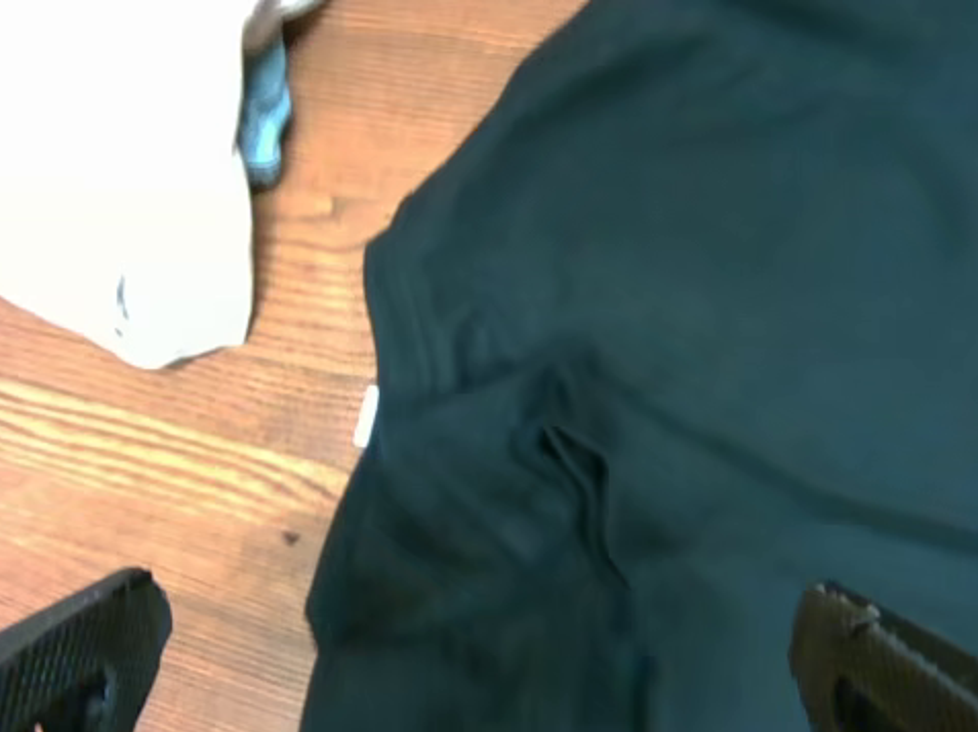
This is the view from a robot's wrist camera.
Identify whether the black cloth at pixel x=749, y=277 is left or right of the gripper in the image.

right

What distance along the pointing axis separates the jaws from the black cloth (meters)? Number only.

0.202

